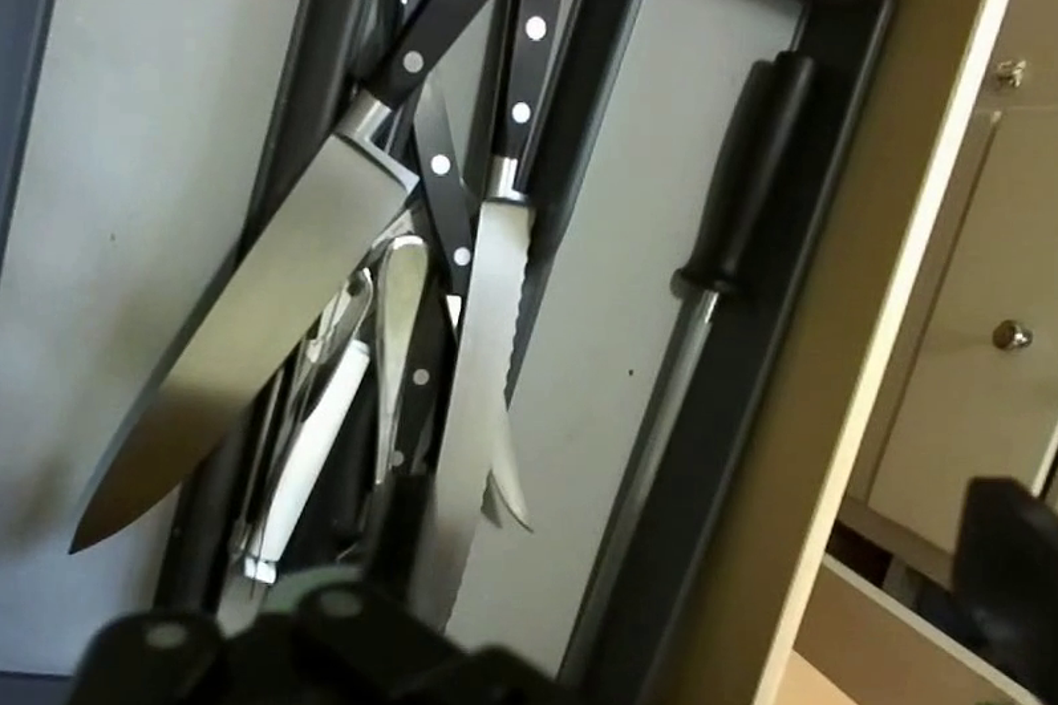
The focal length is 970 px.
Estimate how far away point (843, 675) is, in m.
0.986
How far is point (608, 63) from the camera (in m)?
0.399
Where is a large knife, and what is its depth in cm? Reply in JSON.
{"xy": [251, 319], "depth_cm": 39.4}
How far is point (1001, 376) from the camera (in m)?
0.959
